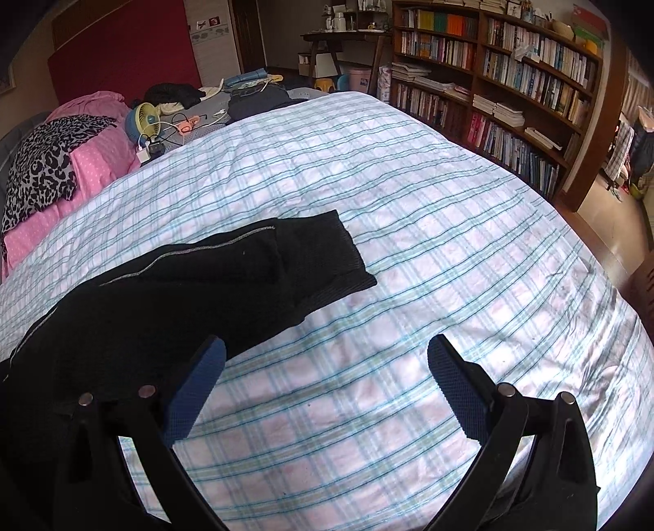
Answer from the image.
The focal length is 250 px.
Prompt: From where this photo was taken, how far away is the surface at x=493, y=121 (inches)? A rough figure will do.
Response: Around 48 in.

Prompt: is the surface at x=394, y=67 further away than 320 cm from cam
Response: No.

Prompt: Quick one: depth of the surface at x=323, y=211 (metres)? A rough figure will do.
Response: It's 0.25 m away.

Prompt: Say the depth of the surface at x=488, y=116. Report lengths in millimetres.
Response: Roughly 1193 mm from the viewpoint.

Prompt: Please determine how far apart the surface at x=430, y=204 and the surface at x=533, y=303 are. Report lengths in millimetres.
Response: Straight line: 145 mm.

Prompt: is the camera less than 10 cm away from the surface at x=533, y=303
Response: No.

